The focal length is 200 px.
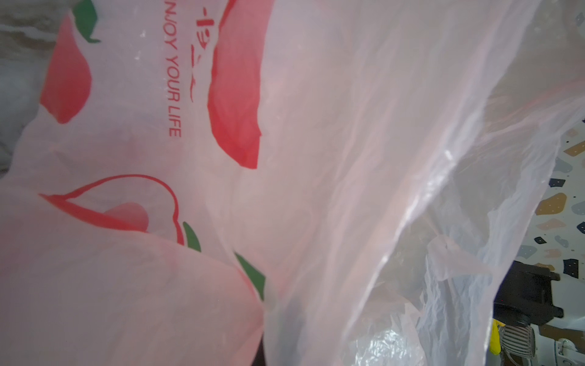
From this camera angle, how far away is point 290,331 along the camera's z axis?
0.07 meters

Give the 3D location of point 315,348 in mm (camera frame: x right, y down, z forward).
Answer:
(16, 86, 120)

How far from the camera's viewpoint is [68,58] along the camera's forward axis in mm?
116

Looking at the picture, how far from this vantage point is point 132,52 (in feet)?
0.40

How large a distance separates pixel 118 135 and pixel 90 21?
0.06 m

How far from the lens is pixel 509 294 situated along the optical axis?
0.31 m

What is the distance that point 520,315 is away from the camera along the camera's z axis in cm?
29.8

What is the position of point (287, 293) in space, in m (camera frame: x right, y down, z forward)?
(-0.001, 0.059, 0.125)

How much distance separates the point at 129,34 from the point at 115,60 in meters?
0.02

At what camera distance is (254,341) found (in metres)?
0.12

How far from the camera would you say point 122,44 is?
0.12 meters

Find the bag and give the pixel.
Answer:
(316, 159)

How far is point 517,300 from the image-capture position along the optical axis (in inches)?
11.79
